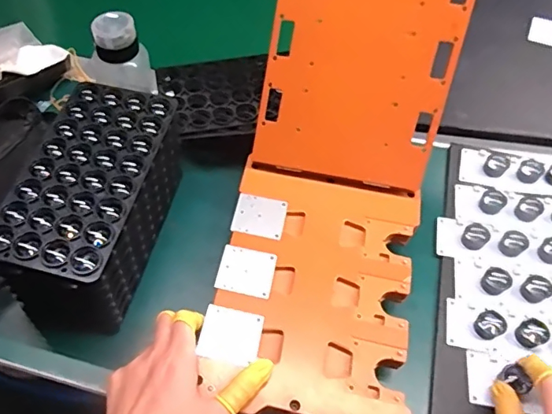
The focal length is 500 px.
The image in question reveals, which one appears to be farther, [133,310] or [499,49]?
[499,49]

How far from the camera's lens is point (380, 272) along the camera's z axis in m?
0.451

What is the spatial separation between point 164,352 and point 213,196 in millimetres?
188

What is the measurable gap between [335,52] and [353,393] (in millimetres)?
290

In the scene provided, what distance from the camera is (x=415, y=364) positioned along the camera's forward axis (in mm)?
440

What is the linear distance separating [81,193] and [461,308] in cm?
34.5

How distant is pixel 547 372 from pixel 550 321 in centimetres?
8.9

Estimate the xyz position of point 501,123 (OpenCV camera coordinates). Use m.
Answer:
(0.245, -0.092, 0.600)

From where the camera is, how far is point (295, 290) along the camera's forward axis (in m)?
0.434

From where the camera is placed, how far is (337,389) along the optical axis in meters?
0.389

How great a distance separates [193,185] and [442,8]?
0.908ft

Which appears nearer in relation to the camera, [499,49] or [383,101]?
[383,101]

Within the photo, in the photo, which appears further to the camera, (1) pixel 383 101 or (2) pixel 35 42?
(2) pixel 35 42

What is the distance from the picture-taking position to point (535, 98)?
2.042 ft

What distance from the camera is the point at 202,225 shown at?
1.631 ft

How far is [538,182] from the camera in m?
0.553

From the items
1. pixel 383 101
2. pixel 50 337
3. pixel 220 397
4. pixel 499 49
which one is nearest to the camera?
pixel 220 397

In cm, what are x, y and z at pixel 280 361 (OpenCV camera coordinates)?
(0.2, 12.3, 39.7)

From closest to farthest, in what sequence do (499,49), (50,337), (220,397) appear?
(220,397)
(50,337)
(499,49)

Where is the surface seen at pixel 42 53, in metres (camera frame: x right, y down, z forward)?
(-0.287, -0.189, 0.583)

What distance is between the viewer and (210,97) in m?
0.516

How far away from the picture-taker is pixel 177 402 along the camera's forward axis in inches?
13.58

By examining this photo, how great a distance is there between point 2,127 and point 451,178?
479 millimetres
